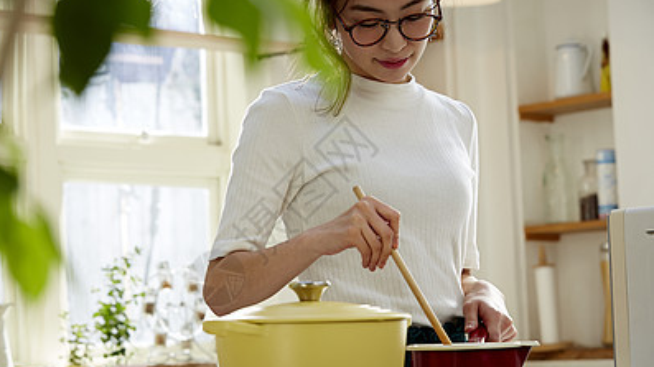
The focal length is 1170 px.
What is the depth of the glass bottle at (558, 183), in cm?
388.9
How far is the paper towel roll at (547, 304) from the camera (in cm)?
383.4
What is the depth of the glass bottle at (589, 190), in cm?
378.3
